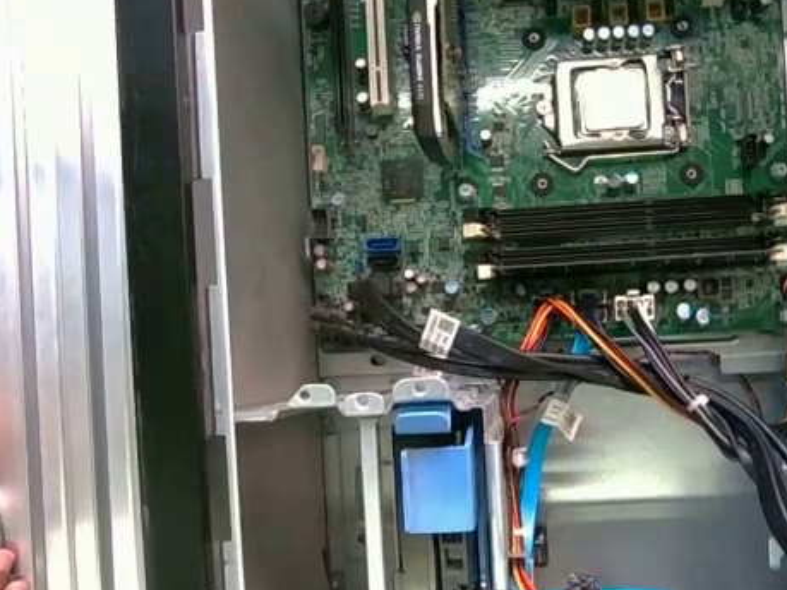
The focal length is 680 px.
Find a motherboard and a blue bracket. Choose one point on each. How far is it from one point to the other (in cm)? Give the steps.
Motherboard: pixel (551, 115), depth ~ 34.2 cm
Blue bracket: pixel (436, 475), depth ~ 20.8 cm
Difference in the image plane ~ 16.5 cm
Depth difference = 34.2 - 20.8 = 13.4 cm
Total distance = sqrt(difference in the image plane**2 + depth difference**2) = sqrt(16.5**2 + 13.4**2) = 21.3 cm
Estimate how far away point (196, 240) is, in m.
0.198
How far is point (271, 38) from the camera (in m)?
0.310
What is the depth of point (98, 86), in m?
0.378
